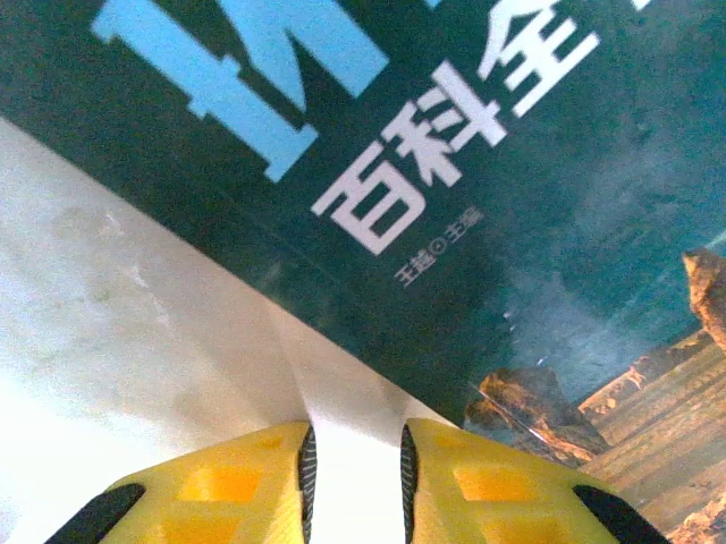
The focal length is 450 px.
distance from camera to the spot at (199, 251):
0.068 metres
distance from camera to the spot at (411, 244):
0.071 metres
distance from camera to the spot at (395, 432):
0.092 metres
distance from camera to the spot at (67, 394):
0.079 metres
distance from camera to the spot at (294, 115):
0.061 metres
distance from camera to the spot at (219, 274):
0.071 metres
